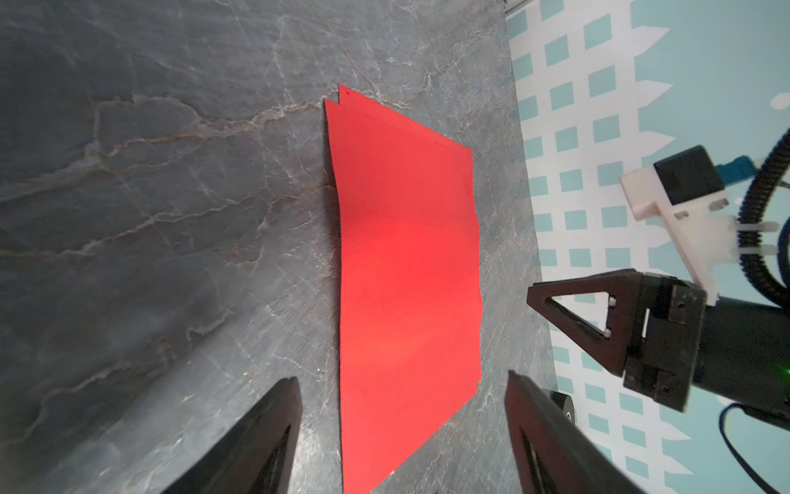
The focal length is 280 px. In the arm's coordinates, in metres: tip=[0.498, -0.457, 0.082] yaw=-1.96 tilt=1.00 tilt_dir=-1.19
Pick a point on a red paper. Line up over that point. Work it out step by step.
Red paper: at (410, 232)
Going straight down, the gripper lands at: (306, 363)
Offset right in the image ≈ 0.075 m
Offset up in the image ≈ 0.071 m
Image right, in the arm's axes = (cos(yaw), sin(yaw)) = (cos(-1.96), sin(-1.96)) = (-0.379, -0.925)
Image up, in the arm's axes = (-sin(yaw), cos(yaw)) = (0.925, -0.379)
Move = offset right × image right + offset up × image up = 0.075 × (-0.379, -0.925) + 0.071 × (0.925, -0.379) = (0.037, -0.096) m
Target = tip + move = (0.498, -0.457) + (0.037, -0.096) = (0.535, -0.553) m
Distance to move = √(0.037² + (-0.096)²) = 0.103 m
Already lined up (within 0.02 m)? 0.103 ≥ 0.02, so no
